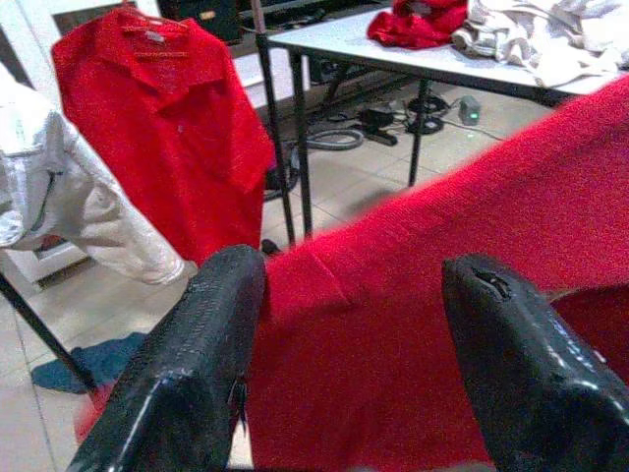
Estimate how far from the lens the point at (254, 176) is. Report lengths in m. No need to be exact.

0.87 metres.

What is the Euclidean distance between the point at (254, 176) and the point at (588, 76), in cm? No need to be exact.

62 centimetres.

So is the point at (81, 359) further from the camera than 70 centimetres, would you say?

Yes.

